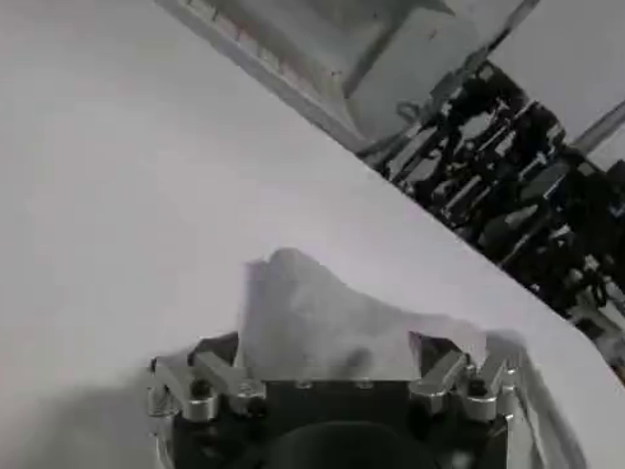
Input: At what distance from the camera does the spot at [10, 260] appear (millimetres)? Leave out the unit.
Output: 173
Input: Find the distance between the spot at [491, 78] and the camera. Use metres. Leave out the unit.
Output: 1.114
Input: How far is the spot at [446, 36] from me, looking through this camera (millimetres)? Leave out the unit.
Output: 967
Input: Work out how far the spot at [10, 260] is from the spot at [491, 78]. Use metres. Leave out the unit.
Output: 1.190
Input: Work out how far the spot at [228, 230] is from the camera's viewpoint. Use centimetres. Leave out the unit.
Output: 29.4
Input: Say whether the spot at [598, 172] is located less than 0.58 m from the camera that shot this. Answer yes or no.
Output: No
